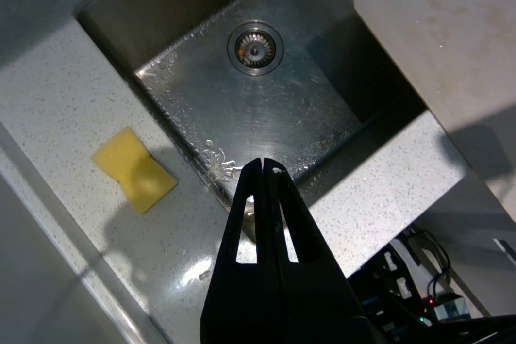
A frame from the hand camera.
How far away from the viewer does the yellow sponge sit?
Around 38.1 cm.
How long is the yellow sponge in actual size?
Around 9.7 cm.
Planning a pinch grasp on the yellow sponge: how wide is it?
Around 5.2 cm.
